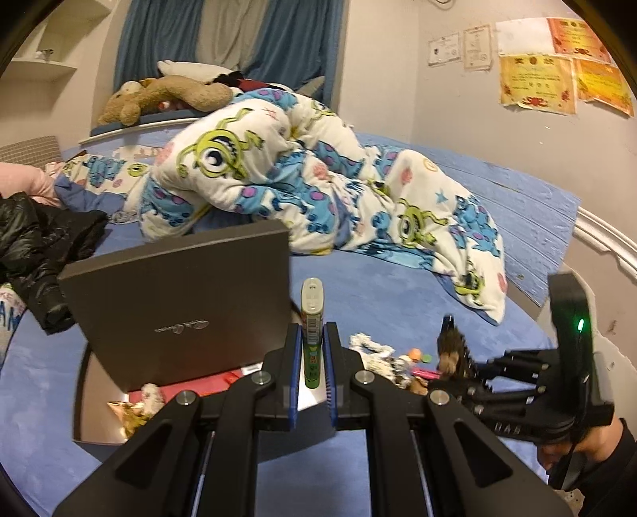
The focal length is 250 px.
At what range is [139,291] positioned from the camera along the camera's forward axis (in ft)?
0.748

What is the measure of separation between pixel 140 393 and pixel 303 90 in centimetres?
171.4

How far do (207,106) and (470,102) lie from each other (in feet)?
4.010

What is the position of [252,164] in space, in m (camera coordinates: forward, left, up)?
(0.593, 0.157, 0.270)

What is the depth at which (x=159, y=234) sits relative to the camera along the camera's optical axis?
65.4 centimetres

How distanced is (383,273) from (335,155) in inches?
17.81

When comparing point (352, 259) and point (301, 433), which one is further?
point (352, 259)

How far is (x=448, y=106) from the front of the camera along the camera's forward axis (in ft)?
2.940

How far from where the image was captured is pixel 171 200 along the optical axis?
58.7cm

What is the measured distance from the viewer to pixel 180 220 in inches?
25.43

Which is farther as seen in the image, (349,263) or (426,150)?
(426,150)

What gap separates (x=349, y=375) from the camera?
0.078 metres

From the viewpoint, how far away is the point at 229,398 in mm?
63

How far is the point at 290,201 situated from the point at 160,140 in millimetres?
956

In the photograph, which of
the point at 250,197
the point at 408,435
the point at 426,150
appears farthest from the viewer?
the point at 426,150

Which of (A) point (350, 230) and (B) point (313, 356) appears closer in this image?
(B) point (313, 356)

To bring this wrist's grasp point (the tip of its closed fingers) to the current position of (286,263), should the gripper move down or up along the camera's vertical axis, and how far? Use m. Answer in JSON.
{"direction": "up", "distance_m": 0.039}

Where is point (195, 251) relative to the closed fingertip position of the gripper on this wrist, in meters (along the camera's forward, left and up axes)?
(0.115, 0.126, 0.050)

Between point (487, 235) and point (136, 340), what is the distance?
0.931 m

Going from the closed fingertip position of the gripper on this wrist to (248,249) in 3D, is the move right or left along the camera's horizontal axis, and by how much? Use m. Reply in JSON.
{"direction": "left", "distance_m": 0.072}

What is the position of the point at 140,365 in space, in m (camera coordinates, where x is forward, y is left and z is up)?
(0.262, 0.243, -0.141)

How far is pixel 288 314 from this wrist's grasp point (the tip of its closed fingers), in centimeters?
22.2

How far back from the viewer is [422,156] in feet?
2.458

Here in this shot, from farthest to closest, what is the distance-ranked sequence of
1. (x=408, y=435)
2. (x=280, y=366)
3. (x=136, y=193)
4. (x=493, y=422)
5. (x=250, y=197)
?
(x=136, y=193) > (x=250, y=197) > (x=493, y=422) > (x=280, y=366) > (x=408, y=435)

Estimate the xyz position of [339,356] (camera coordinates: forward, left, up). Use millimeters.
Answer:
(88, -11, -35)

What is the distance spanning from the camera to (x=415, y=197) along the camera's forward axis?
2.457 ft

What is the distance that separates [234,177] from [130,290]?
17.96 inches
